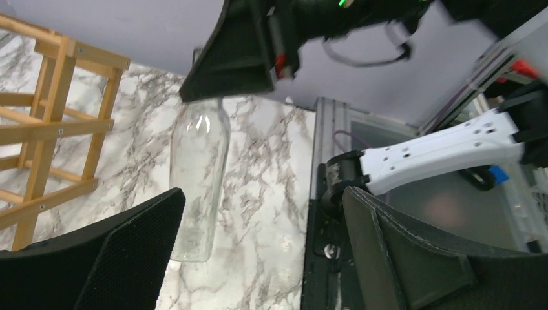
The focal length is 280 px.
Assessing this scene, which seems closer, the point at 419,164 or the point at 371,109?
the point at 419,164

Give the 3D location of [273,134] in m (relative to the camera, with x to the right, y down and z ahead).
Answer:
(-0.006, -0.054, 0.633)

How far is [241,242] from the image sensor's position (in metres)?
0.482

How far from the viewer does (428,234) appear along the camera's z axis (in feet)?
0.277

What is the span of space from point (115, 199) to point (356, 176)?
0.401 metres

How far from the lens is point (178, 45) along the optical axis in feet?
2.152

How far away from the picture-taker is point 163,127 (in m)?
0.574

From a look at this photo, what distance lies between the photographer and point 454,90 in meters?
0.658

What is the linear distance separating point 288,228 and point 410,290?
446mm

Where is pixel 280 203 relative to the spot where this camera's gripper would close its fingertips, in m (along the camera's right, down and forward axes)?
(0.015, 0.068, 0.394)

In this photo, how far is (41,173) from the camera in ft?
1.163

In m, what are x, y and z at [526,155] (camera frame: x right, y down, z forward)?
(0.311, -0.004, 0.344)

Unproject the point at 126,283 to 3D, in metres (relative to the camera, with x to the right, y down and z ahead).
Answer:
(-0.049, 0.041, 0.091)

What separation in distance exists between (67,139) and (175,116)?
19.8 cm

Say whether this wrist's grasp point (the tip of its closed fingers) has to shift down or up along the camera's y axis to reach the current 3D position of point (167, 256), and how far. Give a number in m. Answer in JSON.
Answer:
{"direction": "down", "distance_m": 0.025}

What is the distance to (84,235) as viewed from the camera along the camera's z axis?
8.4 cm

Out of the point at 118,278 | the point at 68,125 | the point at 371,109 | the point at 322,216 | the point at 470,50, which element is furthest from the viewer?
the point at 371,109

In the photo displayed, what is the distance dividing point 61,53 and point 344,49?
1.667ft

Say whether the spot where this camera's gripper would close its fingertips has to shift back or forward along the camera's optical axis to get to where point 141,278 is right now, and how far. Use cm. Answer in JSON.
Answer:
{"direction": "back", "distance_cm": 4.9}

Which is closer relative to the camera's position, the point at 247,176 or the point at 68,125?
the point at 68,125

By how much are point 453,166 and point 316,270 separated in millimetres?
274

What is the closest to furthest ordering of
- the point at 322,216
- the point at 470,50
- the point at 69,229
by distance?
1. the point at 69,229
2. the point at 322,216
3. the point at 470,50

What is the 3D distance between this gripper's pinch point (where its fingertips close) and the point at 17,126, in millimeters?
305

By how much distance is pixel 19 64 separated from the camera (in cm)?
57.8

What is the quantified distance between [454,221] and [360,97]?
36.0 centimetres

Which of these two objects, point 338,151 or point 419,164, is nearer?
point 419,164

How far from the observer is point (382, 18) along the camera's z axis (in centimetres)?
21.0
